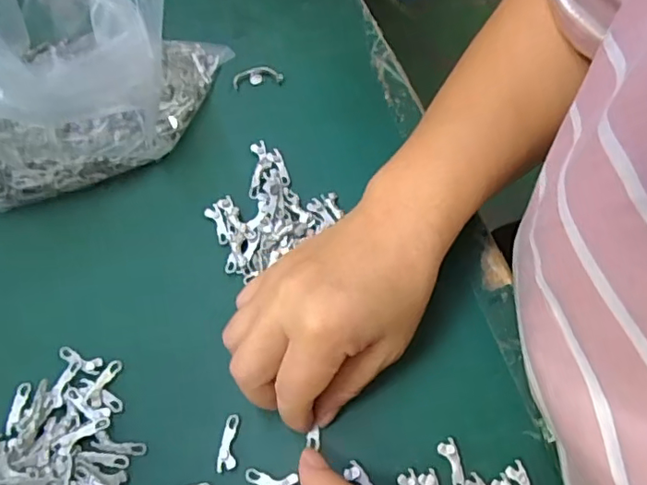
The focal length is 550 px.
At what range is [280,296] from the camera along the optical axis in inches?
10.24

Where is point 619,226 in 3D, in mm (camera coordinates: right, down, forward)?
(107, -6, 193)

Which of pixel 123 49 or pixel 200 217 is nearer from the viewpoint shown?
pixel 123 49

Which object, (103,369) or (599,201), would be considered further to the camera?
(103,369)

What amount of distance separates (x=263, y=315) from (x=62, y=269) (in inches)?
6.39

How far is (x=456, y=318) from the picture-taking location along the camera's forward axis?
1.045ft

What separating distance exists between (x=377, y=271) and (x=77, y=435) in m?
0.183

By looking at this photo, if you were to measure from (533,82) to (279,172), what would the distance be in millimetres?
166

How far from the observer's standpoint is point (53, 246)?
14.22 inches

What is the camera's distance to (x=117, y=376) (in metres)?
0.319

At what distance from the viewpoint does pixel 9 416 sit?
312mm

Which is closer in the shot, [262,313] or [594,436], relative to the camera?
[594,436]

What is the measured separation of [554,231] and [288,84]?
0.246 metres

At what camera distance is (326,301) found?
24.8cm

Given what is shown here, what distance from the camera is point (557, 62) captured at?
27.8 centimetres

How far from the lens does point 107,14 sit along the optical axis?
308mm

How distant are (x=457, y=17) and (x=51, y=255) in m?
1.335

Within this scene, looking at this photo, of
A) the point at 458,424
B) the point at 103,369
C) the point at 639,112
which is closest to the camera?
the point at 639,112

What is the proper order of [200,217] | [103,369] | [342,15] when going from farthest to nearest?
[342,15] → [200,217] → [103,369]

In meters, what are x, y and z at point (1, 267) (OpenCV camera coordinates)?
(-0.200, 0.016, 0.359)

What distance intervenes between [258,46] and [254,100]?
0.155ft

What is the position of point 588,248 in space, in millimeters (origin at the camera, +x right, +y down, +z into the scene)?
(101, 2, 204)

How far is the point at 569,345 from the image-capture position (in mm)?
222
